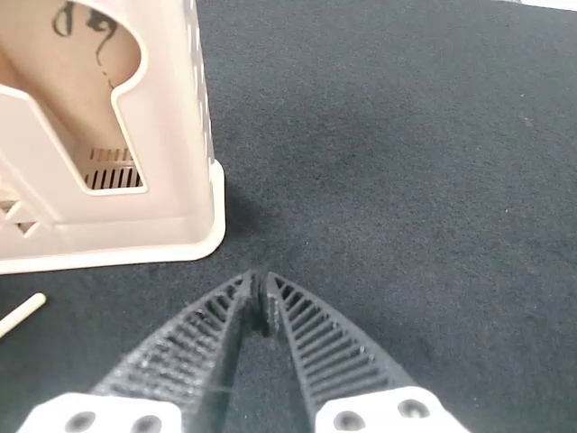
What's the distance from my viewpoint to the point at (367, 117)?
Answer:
About 27.0 cm
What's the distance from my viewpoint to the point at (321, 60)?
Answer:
About 30.3 cm
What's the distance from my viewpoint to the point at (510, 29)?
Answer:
About 33.7 cm
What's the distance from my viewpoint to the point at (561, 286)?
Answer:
About 20.6 cm
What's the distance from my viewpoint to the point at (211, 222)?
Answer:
About 20.1 cm
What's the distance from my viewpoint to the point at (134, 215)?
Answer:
About 18.4 cm
